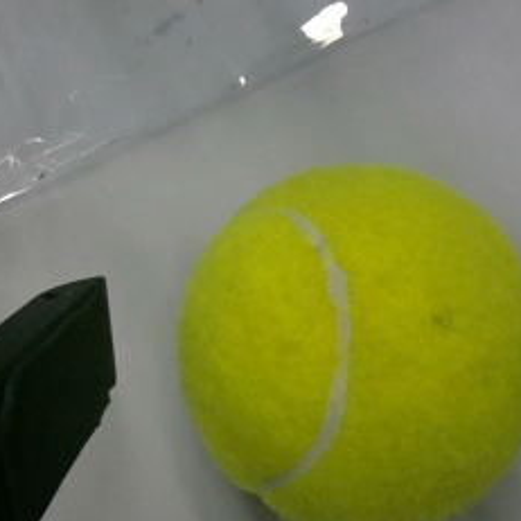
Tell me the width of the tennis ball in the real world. 5.5 centimeters.
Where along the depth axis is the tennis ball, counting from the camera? 6.2 centimeters.
